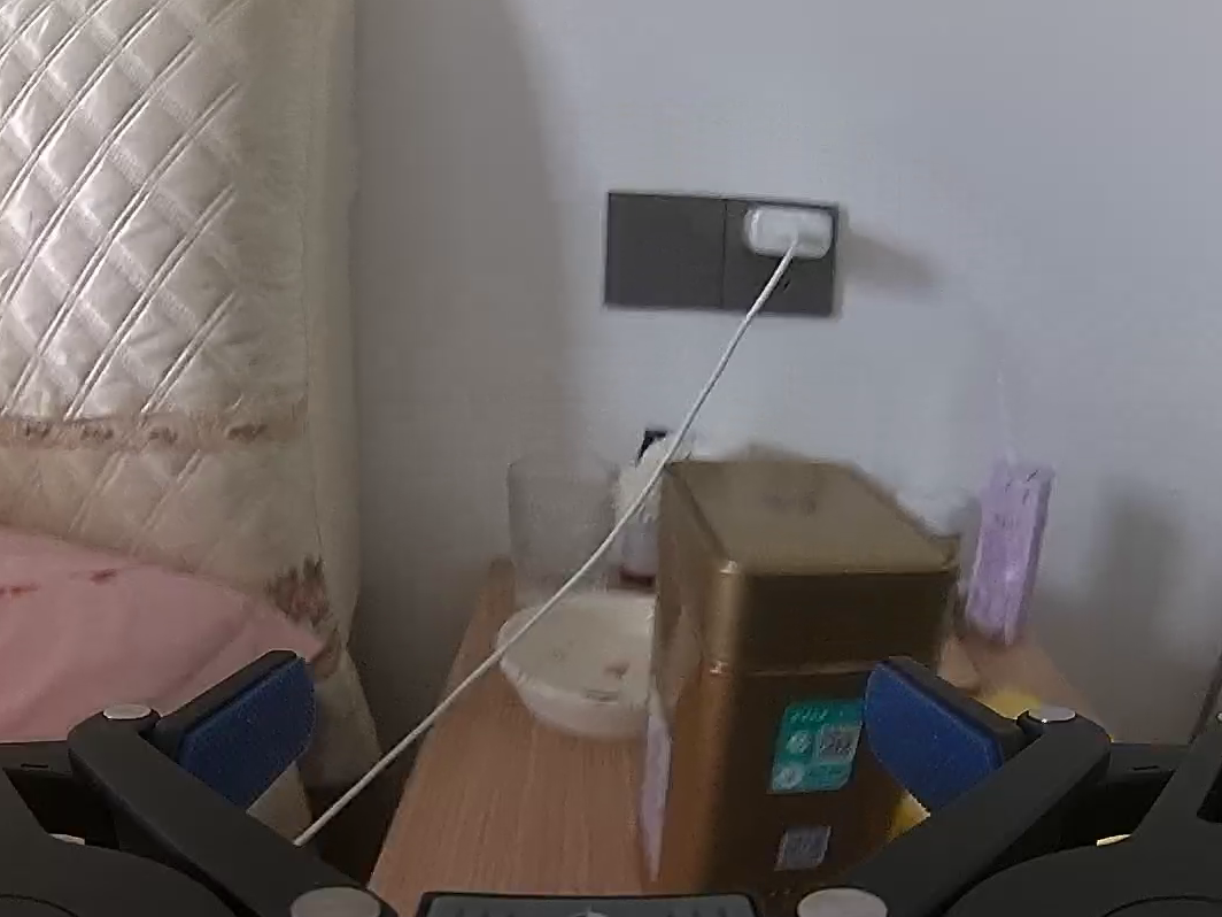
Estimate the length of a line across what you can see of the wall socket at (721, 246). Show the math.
Actual span ~ 8.1 cm
Edges: (719, 309), (724, 197)
Span in pixels = sqrt((724 - 719)**2 + (309 - 197)**2) = 112 px
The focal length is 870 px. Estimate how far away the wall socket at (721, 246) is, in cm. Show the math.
Distance = focal length * actual span / span in pixels = 870 * 8.1 / 112 = 62.9 cm
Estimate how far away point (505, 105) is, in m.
0.583
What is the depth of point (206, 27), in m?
0.463
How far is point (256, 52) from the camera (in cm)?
47.4
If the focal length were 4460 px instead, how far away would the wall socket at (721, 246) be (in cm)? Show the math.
Distance = focal length * actual span / span in pixels = 4460 * 8.1 / 112 = 322.6 cm
